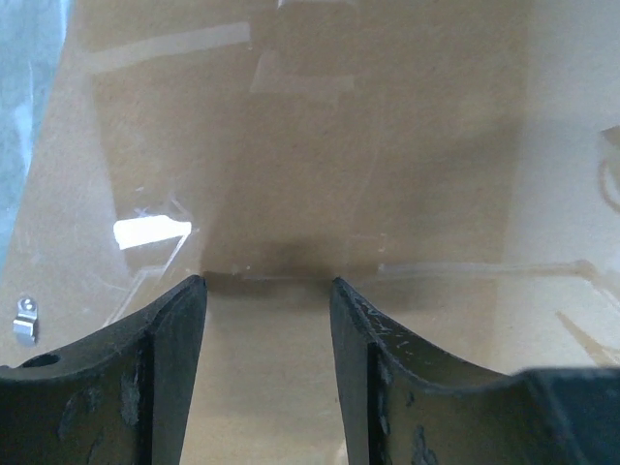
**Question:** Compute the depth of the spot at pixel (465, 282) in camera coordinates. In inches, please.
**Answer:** Roughly 6.5in.

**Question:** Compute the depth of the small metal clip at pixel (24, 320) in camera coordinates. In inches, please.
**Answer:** Roughly 6.4in.

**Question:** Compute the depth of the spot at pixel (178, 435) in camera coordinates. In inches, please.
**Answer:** Roughly 4.4in.

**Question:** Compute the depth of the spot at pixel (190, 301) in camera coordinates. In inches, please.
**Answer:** Roughly 4.8in.

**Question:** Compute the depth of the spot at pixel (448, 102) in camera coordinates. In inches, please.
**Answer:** Roughly 5.6in.

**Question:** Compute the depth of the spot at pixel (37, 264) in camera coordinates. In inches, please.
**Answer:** Roughly 6.1in.

